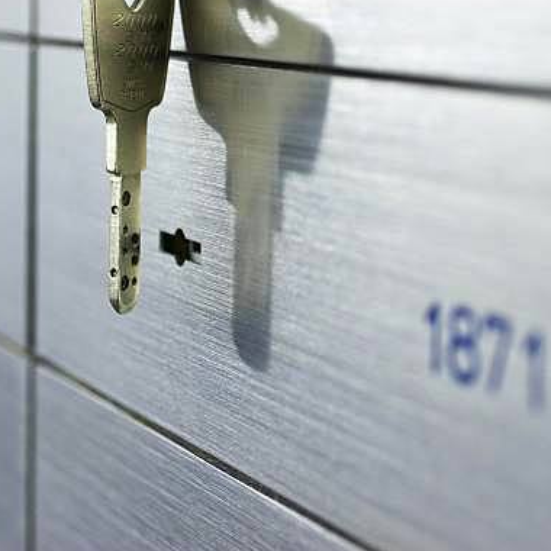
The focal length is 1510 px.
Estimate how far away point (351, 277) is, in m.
0.265
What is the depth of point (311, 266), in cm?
27.2
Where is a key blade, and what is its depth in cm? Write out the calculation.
Location: (123, 242)
Opposite edges: (122, 313), (125, 174)
Size in pixels = sqrt((125 - 122)**2 + (313 - 174)**2) = 139 px
Real size ~ 2.6 cm
Distance = focal length * real size / size in pixels = 1510 * 2.6 / 139 = 28.2 cm
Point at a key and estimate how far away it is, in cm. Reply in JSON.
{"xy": [123, 103], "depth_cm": 28.2}
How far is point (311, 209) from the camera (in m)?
0.271
